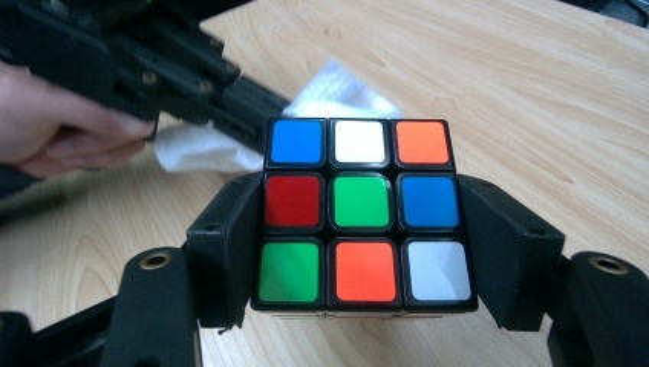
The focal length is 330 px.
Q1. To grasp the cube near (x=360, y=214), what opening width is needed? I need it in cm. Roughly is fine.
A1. 5 centimetres

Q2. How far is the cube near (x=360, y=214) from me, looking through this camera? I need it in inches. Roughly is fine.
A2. 3 inches

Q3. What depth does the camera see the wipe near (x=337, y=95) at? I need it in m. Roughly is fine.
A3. 0.15 metres

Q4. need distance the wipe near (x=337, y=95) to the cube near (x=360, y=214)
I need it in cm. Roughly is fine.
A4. 8 centimetres

